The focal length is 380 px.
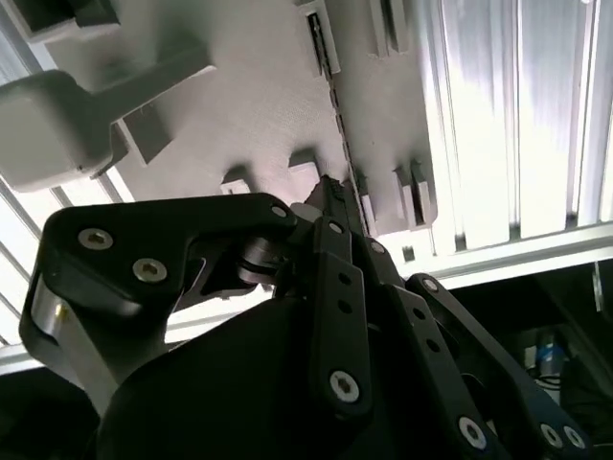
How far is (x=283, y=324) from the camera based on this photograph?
0.272 ft

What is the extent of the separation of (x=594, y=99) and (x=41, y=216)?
39.1 centimetres

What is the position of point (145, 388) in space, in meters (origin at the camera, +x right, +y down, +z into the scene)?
(-0.025, 0.025, 0.058)

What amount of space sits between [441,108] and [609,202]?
144 millimetres

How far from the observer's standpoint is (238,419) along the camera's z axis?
0.060 metres

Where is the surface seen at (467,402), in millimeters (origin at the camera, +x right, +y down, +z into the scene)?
(32, 35, 74)

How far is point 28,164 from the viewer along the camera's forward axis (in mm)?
107

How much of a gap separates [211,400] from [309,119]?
0.199 m

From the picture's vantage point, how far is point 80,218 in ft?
0.262

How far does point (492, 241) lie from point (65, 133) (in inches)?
10.93

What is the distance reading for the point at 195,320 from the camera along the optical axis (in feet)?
1.133

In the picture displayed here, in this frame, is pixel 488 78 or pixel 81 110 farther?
pixel 488 78

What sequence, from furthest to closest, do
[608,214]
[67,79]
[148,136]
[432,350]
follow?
1. [608,214]
2. [148,136]
3. [67,79]
4. [432,350]

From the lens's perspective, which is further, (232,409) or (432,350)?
(432,350)

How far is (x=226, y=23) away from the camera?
0.686 ft

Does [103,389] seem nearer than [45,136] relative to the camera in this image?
Yes

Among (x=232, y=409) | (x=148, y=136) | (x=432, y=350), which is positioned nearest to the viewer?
(x=232, y=409)

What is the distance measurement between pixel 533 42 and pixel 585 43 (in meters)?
0.029

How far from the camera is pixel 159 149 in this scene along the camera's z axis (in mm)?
230

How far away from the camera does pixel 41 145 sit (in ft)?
0.338

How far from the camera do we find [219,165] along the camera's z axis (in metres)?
0.253

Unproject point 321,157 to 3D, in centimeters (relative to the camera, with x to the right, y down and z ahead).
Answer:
(1.0, -4.5, 24.8)

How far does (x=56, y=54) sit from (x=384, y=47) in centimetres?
18.9
